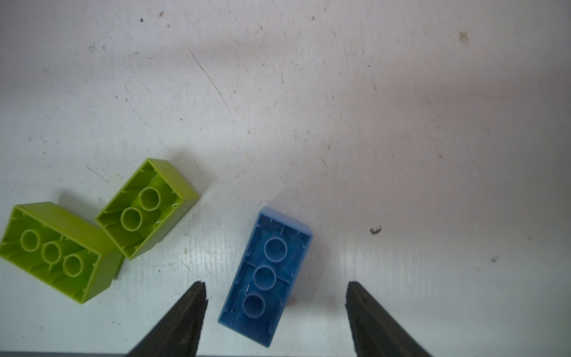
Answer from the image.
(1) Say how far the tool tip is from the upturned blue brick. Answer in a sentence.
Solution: The upturned blue brick is 0.019 meters away.
